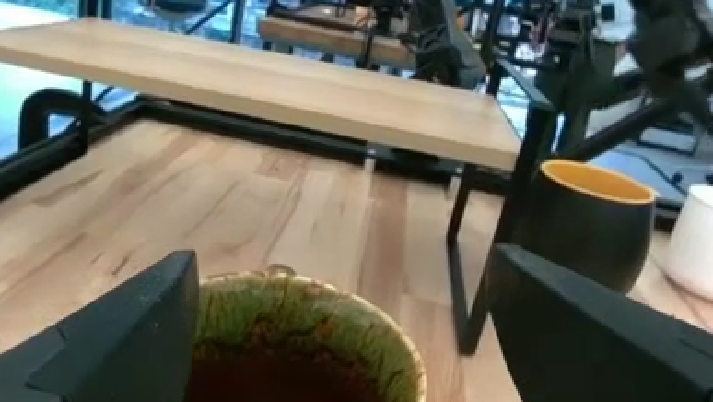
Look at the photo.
**Question:** distance the spot at (336, 332) and the spot at (140, 207)
Give it in inches.
**Answer:** 13.4 in

**Question:** Does the spot at (203, 248) or the spot at (177, 21) sit farther from the camera?
**Answer:** The spot at (177, 21)

**Question:** Which sits further from the lens, the spot at (338, 124) or the spot at (371, 59)?
**Answer:** The spot at (371, 59)

